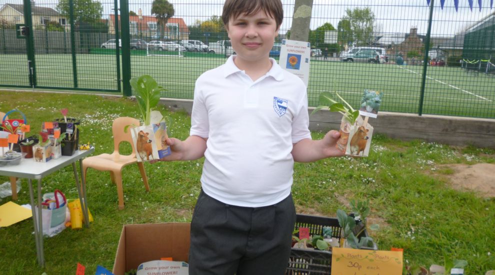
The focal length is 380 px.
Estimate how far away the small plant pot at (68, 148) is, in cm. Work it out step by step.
Edge pixels: (68, 140), (68, 156)
Physical span ≈ 12.5 cm
Apparent span = 156 - 140 = 16 px
Distance = focal length * physical span / apparent span = 380 * 12.5 / 16 = 296.9 cm
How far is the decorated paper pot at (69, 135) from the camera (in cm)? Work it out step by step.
Edge pixels: (62, 117), (62, 154)
Physical span ≈ 30.1 cm
Apparent span = 154 - 117 = 37 px
Distance = focal length * physical span / apparent span = 380 * 30.1 / 37 = 309.1 cm
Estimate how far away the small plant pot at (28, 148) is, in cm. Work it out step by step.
Edge pixels: (29, 136), (29, 158)
Physical span ≈ 16.3 cm
Apparent span = 158 - 136 = 22 px
Distance = focal length * physical span / apparent span = 380 * 16.3 / 22 = 281.5 cm
